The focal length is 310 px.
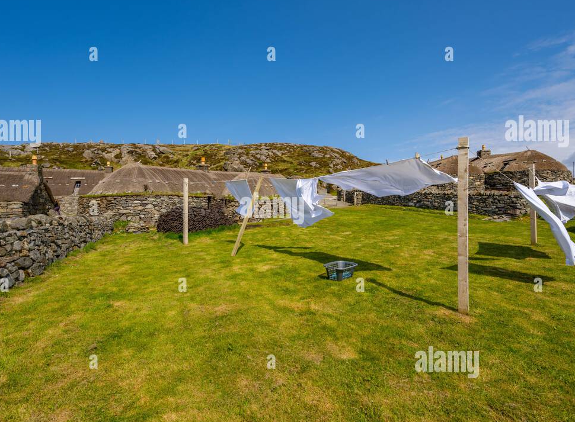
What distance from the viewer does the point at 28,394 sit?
3.70m

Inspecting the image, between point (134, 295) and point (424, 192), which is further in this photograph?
point (424, 192)

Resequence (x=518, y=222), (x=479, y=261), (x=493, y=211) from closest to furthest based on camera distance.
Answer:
(x=479, y=261), (x=518, y=222), (x=493, y=211)

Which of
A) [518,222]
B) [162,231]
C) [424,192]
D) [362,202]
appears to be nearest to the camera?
[162,231]

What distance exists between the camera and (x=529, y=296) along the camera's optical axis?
7361 mm

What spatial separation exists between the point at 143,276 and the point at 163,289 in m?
1.78

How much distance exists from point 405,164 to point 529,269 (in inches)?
216

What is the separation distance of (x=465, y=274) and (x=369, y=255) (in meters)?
5.88

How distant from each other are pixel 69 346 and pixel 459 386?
6149mm

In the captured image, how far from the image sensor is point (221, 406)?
11.7ft

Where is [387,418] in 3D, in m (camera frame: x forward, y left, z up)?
(3.39, -1.14, -2.40)

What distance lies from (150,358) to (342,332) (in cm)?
336

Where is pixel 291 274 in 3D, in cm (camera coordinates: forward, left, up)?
(953, -9, -204)

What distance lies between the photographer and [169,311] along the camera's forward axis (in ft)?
21.5

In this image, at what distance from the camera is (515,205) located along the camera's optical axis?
79.2 ft

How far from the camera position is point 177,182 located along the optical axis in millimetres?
30829

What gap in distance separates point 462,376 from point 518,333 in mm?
2075

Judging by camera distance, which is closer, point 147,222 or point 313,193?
point 313,193

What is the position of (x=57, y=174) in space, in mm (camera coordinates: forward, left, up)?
(45457, 35091, 5438)

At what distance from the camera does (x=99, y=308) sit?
261 inches

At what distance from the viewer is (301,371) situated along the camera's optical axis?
435cm

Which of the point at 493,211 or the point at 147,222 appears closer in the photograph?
the point at 147,222

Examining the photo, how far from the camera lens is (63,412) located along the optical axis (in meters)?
3.39
